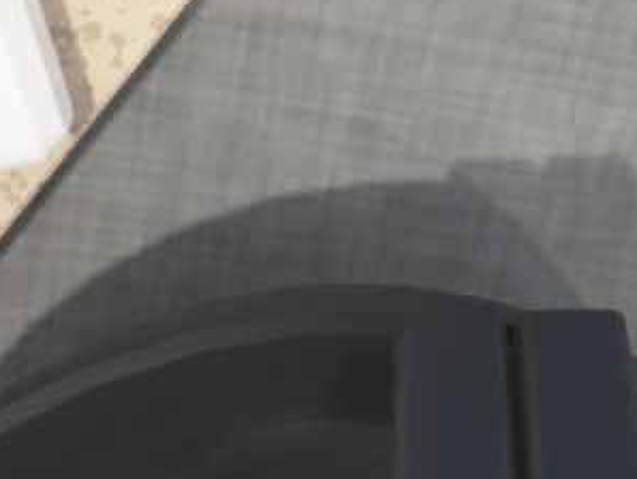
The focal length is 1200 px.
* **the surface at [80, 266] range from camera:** 20 centimeters
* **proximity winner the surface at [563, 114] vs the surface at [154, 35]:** the surface at [154, 35]
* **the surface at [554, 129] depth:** 19 centimeters
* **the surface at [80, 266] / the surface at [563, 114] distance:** 8 centimeters
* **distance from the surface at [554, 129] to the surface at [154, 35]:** 7 centimeters
